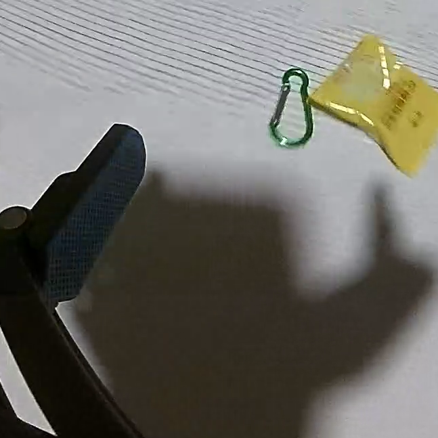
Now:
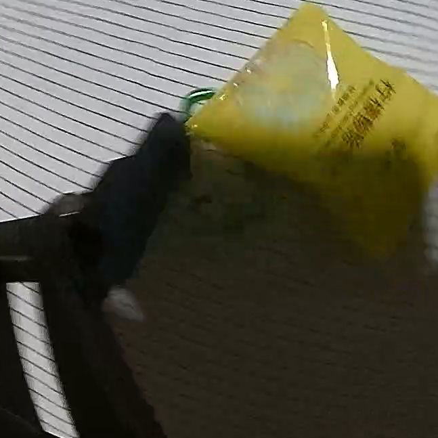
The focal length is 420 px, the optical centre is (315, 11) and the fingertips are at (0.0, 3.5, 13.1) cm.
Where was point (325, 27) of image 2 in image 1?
[381, 50]
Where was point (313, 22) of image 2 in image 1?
[374, 45]
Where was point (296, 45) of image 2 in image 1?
[366, 58]
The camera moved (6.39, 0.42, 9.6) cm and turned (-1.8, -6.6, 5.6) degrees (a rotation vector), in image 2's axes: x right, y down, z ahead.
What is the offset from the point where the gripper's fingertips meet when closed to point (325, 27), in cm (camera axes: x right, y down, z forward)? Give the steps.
Same point in image 1: (381, 50)
Lens distortion: small
Without the rotation = (381, 50) rotated by (1.8, 6.6, -5.6) degrees = (434, 28)
Parallax in x = 434 - 325 = 109 px
Pixels from centre = 434 - 315 = 119 px
Depth = (focal length · move right - pixels from centre · move ahead) / parallax = (420 · 6.39 - 119 · 9.6) / 109 = (2683.8 - 1142.4) / 109 = 1541.4 / 109 = 14.1 cm
Right of the camera = (x - centre x) · depth / focal length = (325 - 315) · 14.1 / 420 = 0.3 cm
Down from the camera = (y - centre y) · depth / focal length = (27 - 11) · 14.1 / 420 = 0.5 cm
Offset = (right, down, depth) - fingertips = (0.3, 0.5, 14.1) - (0.0, 3.5, 13.1) = (0.3, -3.0, 1.0) cm
Between the fingers? no
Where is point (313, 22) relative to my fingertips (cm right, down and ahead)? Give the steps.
Same point in image 1: (374, 45)
Lens distortion: small
Without the rotation = (374, 45) rotated by (1.8, 6.6, -5.6) degrees = (427, 24)
Parallax in x = 427 - 313 = 114 px
Pixels from centre = 427 - 315 = 112 px
Depth = (focal length · move right - pixels from centre · move ahead) / parallax = (420 · 6.39 - 112 · 9.6) / 114 = (2683.8 - 1075.2) / 114 = 1608.6 / 114 = 14.1 cm
Right of the camera = (x - centre x) · depth / focal length = (313 - 315) · 14.1 / 420 = -0.1 cm
Down from the camera = (y - centre y) · depth / focal length = (22 - 11) · 14.1 / 420 = 0.4 cm
Offset = (right, down, depth) - fingertips = (-0.1, 0.4, 14.1) - (0.0, 3.5, 13.1) = (-0.1, -3.1, 1.0) cm
Between the fingers? no
